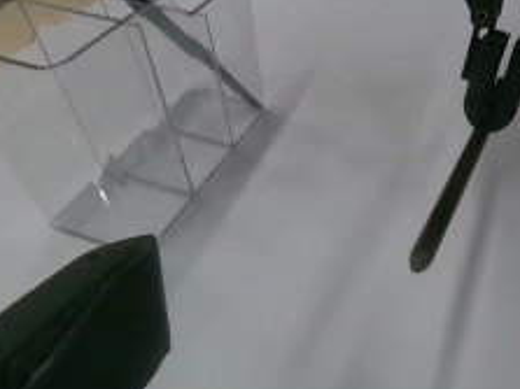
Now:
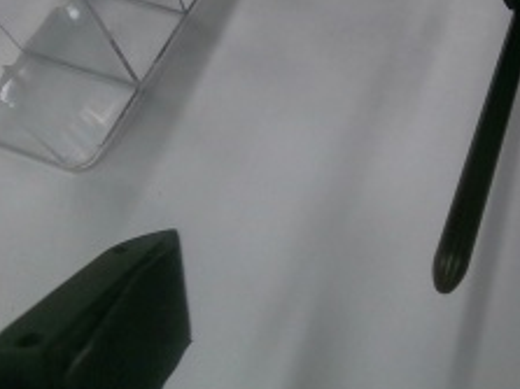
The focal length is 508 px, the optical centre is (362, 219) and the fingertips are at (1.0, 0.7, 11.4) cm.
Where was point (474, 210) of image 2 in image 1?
[444, 217]
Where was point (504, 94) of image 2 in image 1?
[464, 169]
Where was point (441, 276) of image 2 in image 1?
[416, 264]
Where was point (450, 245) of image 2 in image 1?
[425, 246]
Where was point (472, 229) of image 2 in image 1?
[439, 231]
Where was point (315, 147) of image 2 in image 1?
[332, 240]
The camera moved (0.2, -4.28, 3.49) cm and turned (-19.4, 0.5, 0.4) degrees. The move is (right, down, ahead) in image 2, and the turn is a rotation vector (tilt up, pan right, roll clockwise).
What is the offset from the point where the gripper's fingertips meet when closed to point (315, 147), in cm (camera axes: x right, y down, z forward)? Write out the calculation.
Same point in image 1: (332, 240)
Lens distortion: small
Corrected for the turn = (332, 240) rotated by (19.4, -0.5, -0.4) degrees = (326, 64)
Parallax in y = 64 - 147 = -83 px
Pixels from centre = 64 - 219 = -155 px
Depth = (focal length * move down - pixels from centre * move ahead) / parallax = (508 * (-4.28) - (-155) * 3.49) / (-83) = (-2174.24 - (-540.95)) / (-83) = -1633.29 / (-83) = 19.7 cm
Right of the camera = (x - centre x) * depth / focal length = (315 - 362) * 19.7 / 508 = -1.8 cm
Down from the camera = (y - centre y) * depth / focal length = (147 - 219) * 19.7 / 508 = -2.8 cm
From the fingertips = (right, down, depth) - fingertips = (-1.8, -2.8, 19.7) - (1.0, 0.7, 11.4) = (-2.8, -3.5, 8.3) cm
Between the fingers? no
